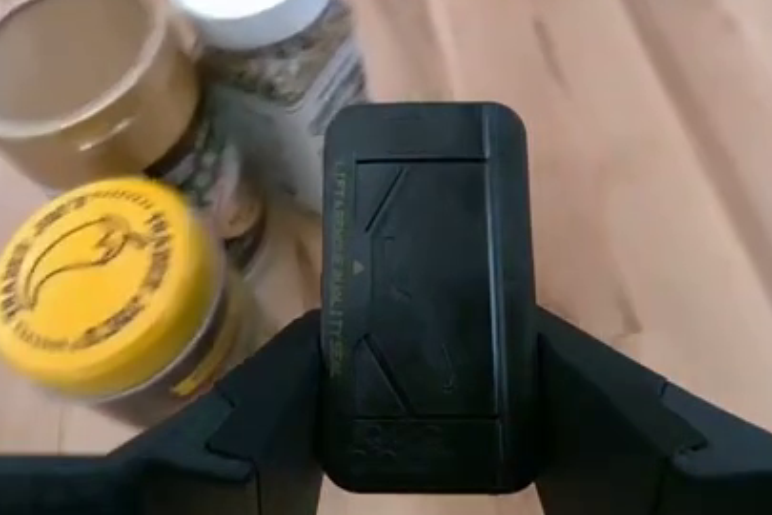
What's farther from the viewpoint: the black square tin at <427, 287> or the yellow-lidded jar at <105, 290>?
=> yellow-lidded jar
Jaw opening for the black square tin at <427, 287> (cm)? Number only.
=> 3.0
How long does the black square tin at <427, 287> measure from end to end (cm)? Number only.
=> 5.7
